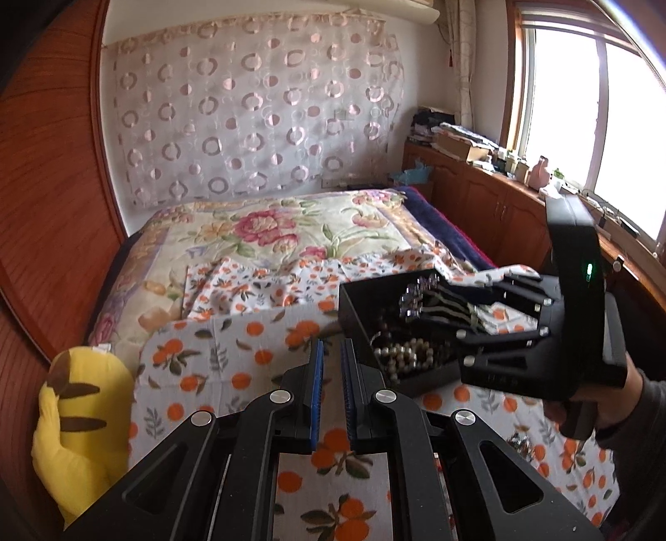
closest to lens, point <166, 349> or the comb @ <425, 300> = The comb @ <425, 300>.
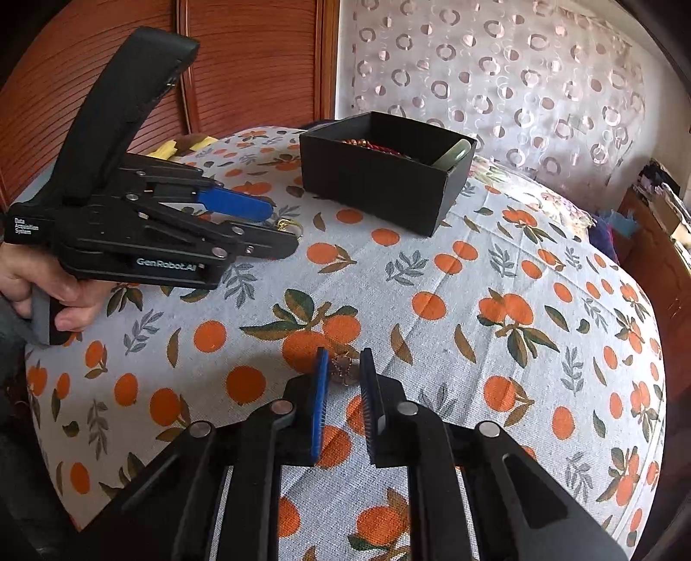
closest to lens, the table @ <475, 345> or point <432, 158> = The table @ <475, 345>.
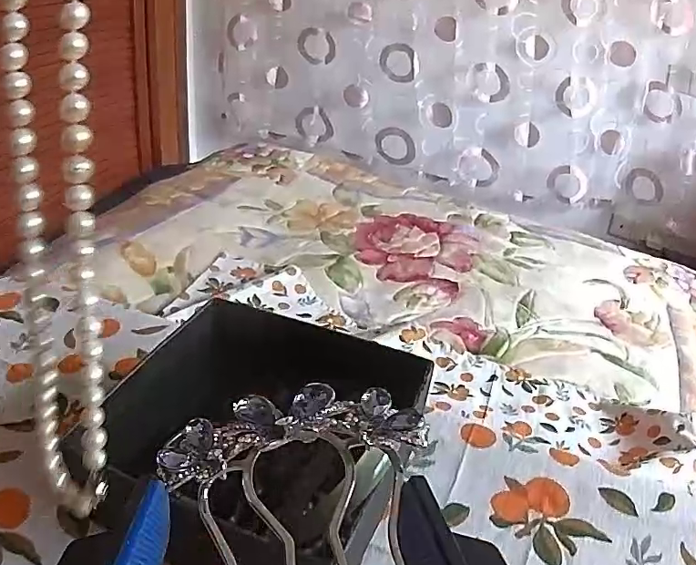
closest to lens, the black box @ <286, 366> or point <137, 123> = The black box @ <286, 366>.
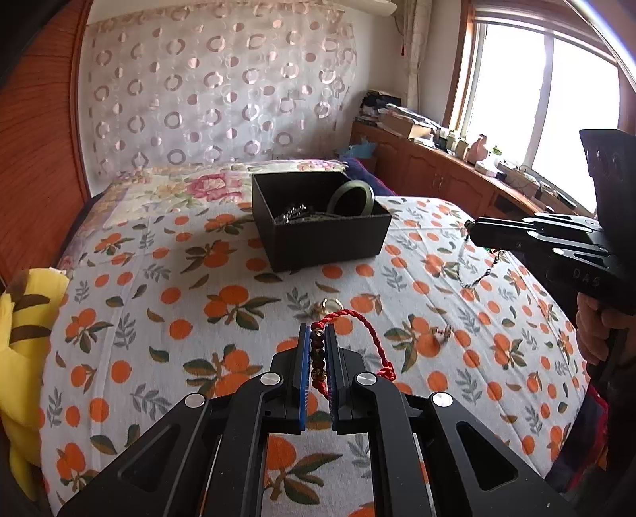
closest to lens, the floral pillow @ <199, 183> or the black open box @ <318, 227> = The black open box.
